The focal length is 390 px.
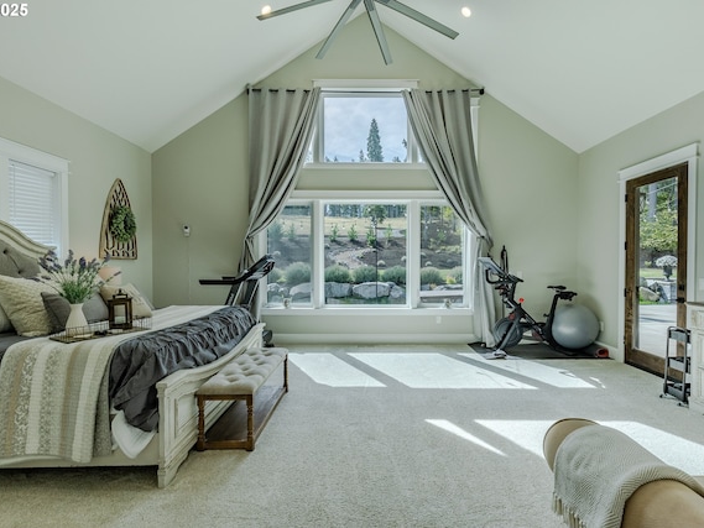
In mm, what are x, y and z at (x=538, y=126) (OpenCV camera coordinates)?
(2820, -2070, 5840)

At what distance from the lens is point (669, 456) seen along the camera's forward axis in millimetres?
2551

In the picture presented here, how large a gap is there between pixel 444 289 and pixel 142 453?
465cm

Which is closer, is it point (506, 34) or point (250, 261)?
point (506, 34)

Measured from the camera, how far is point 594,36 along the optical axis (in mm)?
3847

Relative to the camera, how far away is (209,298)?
6127mm

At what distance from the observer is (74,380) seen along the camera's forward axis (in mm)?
2253

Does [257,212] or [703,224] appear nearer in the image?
[703,224]

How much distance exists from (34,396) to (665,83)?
18.8 ft

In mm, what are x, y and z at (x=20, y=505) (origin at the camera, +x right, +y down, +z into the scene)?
(-1803, 1314, 2225)

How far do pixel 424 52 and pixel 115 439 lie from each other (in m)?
6.07

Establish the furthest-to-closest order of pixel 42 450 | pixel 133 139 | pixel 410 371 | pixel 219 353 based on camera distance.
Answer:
pixel 133 139, pixel 410 371, pixel 219 353, pixel 42 450

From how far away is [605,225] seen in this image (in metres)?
5.21

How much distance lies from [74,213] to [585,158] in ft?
22.1

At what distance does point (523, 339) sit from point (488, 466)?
391 cm

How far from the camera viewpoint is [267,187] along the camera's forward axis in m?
5.93

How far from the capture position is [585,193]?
569cm

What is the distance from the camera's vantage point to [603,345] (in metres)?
5.22

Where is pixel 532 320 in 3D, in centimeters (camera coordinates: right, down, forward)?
(249, 78, 533)

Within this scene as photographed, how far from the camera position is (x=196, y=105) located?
5.64 metres

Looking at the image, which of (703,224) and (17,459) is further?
(703,224)

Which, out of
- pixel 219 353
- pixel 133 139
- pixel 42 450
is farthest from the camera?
pixel 133 139

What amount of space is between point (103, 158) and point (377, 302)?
415 cm
